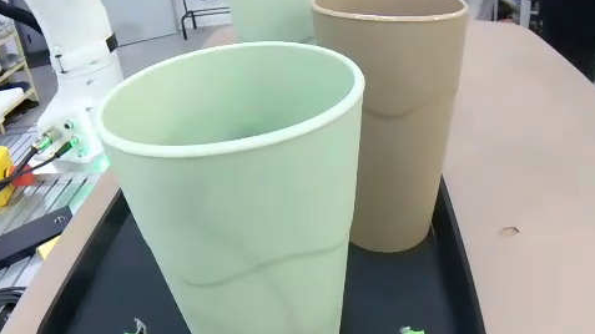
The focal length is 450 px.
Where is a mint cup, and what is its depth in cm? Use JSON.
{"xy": [231, 217], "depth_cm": 11.9}
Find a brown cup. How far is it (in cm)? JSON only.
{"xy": [403, 34], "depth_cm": 18.9}
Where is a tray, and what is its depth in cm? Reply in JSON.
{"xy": [419, 287], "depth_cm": 26.5}
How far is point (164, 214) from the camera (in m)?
0.12
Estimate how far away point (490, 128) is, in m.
0.41
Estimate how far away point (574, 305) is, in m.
0.24
